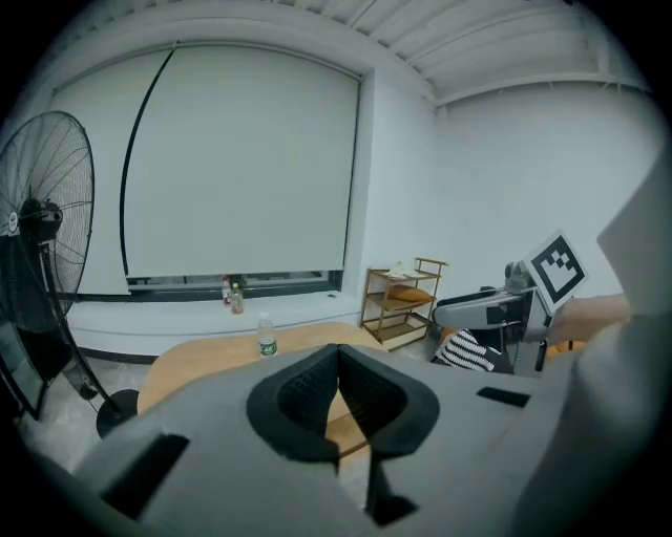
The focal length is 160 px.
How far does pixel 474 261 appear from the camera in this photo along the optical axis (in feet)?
4.43

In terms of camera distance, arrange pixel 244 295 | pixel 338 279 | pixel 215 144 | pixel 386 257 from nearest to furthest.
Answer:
pixel 215 144 < pixel 244 295 < pixel 386 257 < pixel 338 279

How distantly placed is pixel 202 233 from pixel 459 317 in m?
1.29

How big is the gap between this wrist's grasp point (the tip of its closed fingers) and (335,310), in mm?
1205

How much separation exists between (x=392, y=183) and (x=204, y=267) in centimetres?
160.9

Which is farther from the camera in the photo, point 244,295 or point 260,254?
point 244,295

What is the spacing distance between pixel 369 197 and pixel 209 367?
54.67 inches

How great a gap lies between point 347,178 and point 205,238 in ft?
3.91

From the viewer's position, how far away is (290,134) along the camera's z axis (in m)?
0.95

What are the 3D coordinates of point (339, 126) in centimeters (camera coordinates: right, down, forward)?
(1.7, -122.5, 109.6)

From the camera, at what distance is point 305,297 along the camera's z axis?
4.521 ft

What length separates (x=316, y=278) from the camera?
1.64m

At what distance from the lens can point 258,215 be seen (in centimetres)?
102.1

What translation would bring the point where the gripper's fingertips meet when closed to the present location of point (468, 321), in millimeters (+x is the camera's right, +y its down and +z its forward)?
(135, 5, 30)

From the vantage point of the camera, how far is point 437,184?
5.018ft

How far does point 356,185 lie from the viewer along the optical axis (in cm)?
126.1

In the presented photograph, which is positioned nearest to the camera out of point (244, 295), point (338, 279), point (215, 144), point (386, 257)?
point (215, 144)

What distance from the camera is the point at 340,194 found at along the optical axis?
4.182 feet

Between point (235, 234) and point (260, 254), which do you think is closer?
point (235, 234)

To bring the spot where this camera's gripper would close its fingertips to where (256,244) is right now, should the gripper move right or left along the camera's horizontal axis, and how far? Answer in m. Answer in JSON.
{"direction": "left", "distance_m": 0.590}

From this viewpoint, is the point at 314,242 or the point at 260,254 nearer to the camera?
the point at 260,254

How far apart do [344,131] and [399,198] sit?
772mm

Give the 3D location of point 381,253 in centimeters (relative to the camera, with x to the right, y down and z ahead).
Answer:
(38.4, -13.3, 135.4)

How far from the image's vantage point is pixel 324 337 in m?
0.77

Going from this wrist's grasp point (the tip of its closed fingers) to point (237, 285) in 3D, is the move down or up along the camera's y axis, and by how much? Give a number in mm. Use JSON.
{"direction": "down", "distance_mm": 63}

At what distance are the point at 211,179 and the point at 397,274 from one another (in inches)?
58.01

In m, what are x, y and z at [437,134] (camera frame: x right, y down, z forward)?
(1.206, -1.625, 1.392)
